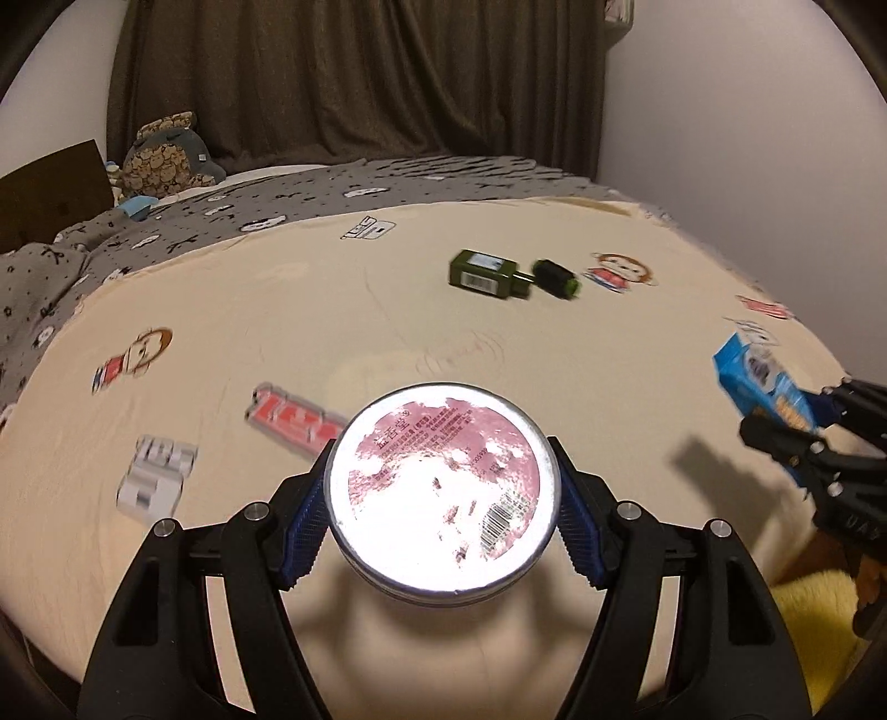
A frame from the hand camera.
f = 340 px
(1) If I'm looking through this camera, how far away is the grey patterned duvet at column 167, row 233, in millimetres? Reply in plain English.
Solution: The camera sees the grey patterned duvet at column 167, row 233 at a depth of 578 millimetres.
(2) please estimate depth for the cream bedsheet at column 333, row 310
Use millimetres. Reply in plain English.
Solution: The range from the camera to the cream bedsheet at column 333, row 310 is 304 millimetres.
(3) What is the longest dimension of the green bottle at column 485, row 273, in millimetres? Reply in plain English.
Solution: The longest visible dimension of the green bottle at column 485, row 273 is 82 millimetres.
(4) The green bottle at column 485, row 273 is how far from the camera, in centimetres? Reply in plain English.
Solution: The distance between the lens and the green bottle at column 485, row 273 is 31.6 centimetres.
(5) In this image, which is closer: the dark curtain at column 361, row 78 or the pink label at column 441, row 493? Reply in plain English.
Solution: Comparing the dark curtain at column 361, row 78 and the pink label at column 441, row 493, the smaller distance from the camera belongs to the pink label.
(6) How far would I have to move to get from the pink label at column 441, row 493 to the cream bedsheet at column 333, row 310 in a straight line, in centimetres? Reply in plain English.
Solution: The real-world distance between the pink label at column 441, row 493 and the cream bedsheet at column 333, row 310 is approximately 25.4 centimetres.
